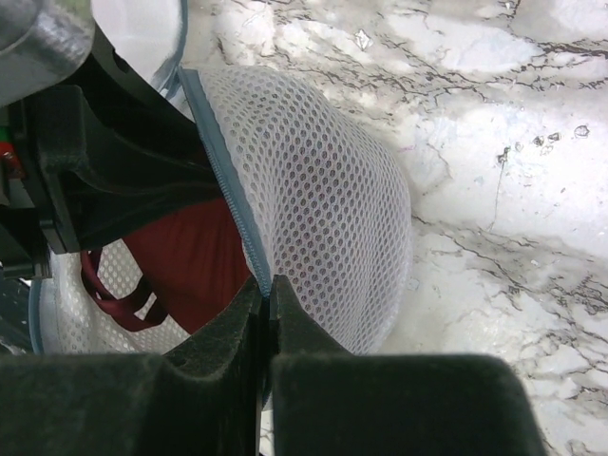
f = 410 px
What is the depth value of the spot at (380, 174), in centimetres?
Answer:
approximately 19.1 centimetres
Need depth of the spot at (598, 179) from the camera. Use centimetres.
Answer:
approximately 20.6 centimetres
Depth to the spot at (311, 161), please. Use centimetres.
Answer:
approximately 15.6 centimetres
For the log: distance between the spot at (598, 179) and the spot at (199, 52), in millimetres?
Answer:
approximately 238 millimetres
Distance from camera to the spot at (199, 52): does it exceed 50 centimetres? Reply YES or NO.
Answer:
NO
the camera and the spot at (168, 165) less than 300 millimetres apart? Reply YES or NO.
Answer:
YES
